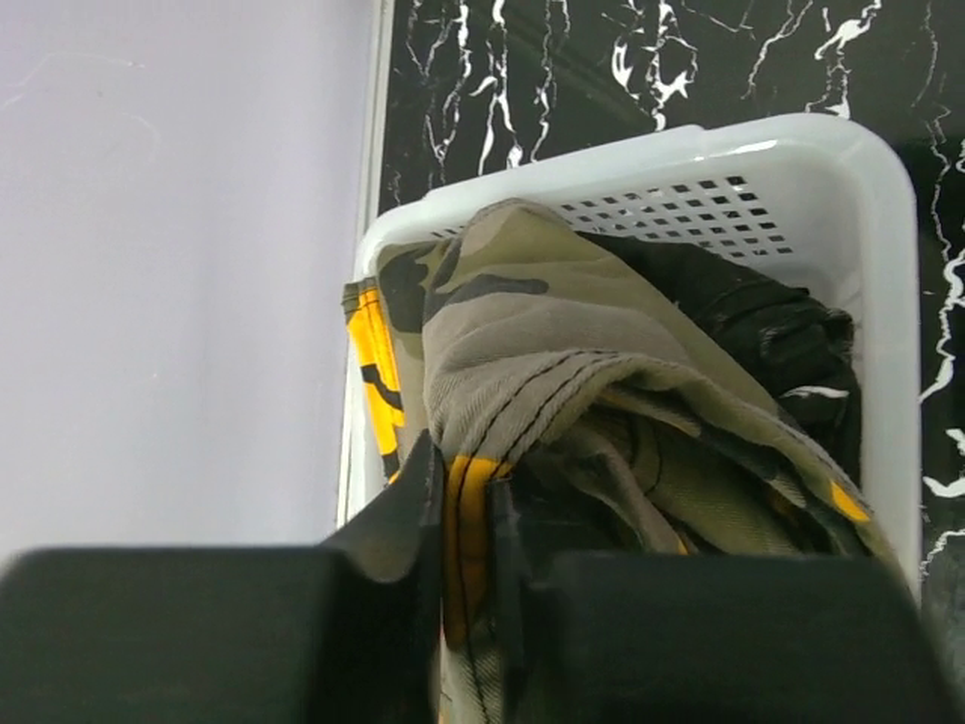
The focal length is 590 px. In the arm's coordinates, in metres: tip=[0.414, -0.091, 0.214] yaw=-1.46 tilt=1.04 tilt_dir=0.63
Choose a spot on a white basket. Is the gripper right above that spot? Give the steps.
White basket: at (802, 196)
Spot straight below the gripper: (730, 402)
Error right in the image ~ 0.050 m
Error up in the image ~ 0.080 m
Image right, in the arm's axes = (cos(yaw), sin(yaw)) = (cos(-1.46), sin(-1.46)) = (0.111, -0.994)
Image up, in the arm's axes = (-sin(yaw), cos(yaw)) = (0.994, 0.111)
Move = error right * image right + error up * image up = 0.050 * (0.111, -0.994) + 0.080 * (0.994, 0.111) = (0.085, -0.041) m
Target = tip + move = (0.414, -0.091) + (0.085, -0.041) = (0.499, -0.132) m
Length of the move = sqrt(0.085**2 + (-0.041)**2) = 0.094 m
Lined up (within 0.02 m)? 0.094 >= 0.02, so no
